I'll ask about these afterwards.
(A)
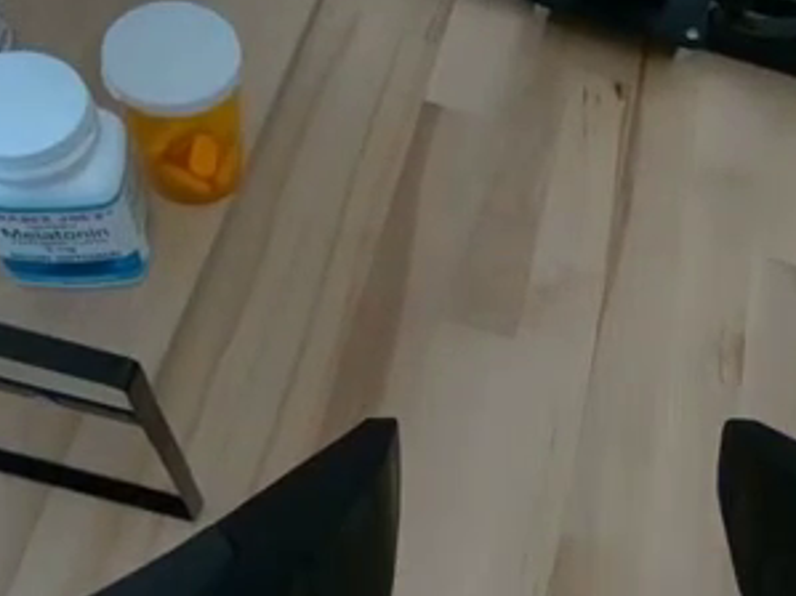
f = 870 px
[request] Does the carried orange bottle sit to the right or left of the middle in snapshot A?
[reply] left
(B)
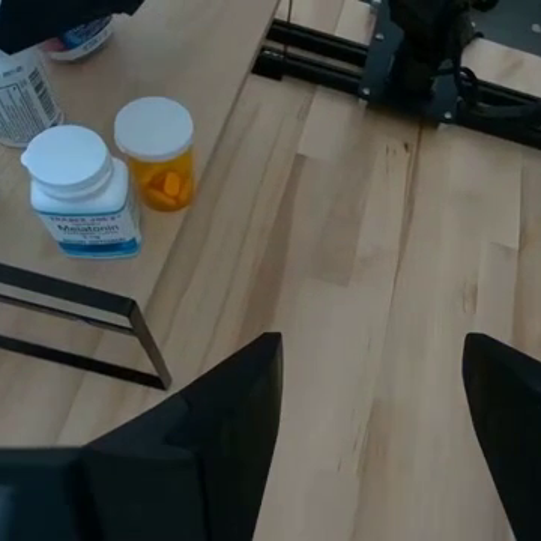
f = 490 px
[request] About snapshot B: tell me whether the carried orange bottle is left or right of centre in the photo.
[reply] left
